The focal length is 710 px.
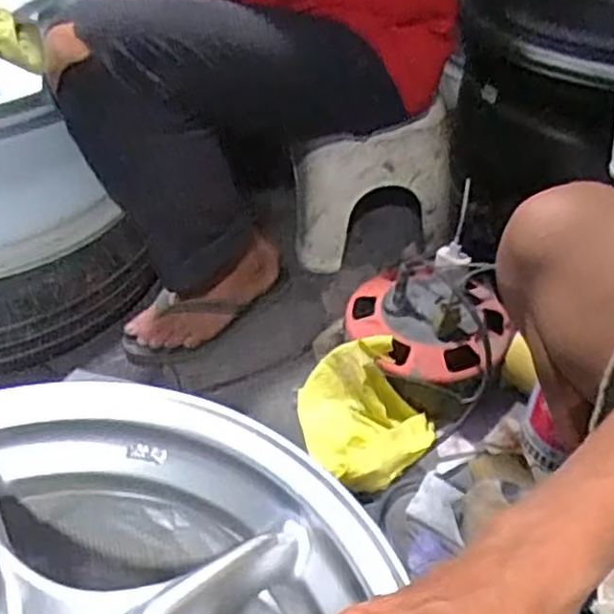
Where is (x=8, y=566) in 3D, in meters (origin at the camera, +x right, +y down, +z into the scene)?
(-0.162, 0.140, 0.386)

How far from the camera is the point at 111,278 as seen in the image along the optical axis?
0.898 m

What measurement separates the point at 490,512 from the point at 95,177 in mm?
568

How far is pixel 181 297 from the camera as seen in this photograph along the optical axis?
0.930 metres

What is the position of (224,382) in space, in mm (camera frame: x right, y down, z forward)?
(-108, 97, 925)

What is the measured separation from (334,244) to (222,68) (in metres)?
0.364

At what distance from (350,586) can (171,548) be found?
6.33 inches

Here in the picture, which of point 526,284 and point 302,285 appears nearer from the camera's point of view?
point 526,284

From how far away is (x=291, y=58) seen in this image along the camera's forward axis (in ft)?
2.509

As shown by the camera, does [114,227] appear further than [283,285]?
No

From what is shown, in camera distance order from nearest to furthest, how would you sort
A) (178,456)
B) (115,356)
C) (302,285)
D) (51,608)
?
(51,608) < (178,456) < (115,356) < (302,285)

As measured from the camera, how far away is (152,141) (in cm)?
73.3

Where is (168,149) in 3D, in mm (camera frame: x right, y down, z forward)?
(-147, -167, 752)

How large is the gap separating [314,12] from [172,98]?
0.192 m

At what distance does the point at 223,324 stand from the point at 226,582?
0.589 meters

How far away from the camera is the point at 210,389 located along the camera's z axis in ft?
2.999

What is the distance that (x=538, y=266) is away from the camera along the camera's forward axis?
0.473 meters

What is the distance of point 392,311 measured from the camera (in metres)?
0.866

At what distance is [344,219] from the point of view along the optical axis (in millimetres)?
1015

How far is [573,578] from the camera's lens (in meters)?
0.311

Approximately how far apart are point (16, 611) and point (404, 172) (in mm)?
756

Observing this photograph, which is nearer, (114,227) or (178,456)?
(178,456)

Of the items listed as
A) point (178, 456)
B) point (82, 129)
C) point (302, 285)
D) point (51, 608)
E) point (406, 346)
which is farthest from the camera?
point (302, 285)
